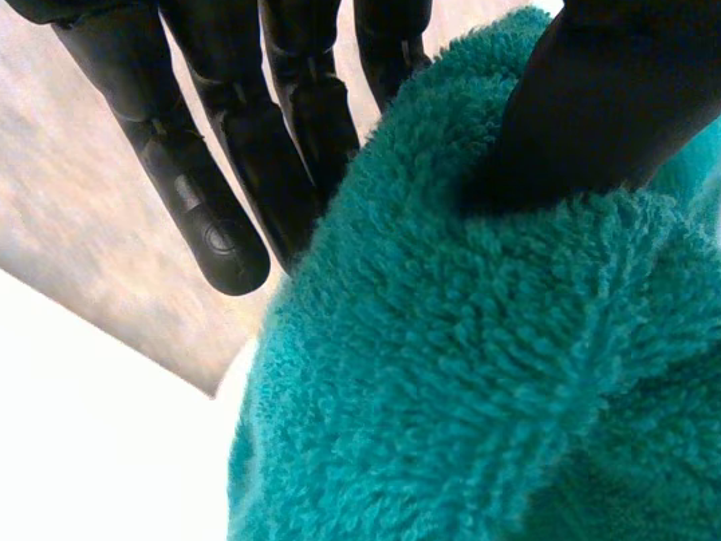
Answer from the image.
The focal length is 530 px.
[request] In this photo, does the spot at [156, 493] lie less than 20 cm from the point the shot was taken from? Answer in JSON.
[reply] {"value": false}
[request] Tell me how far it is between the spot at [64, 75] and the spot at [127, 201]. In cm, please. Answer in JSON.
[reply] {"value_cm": 11.4}
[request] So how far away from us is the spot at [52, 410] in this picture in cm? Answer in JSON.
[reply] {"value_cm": 37.0}
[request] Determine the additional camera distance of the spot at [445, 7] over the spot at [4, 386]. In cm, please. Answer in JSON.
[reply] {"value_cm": 14.3}
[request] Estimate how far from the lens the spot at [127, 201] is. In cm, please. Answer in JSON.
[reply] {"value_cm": 48.7}
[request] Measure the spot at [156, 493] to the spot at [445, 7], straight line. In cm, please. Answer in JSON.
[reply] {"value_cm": 48.4}
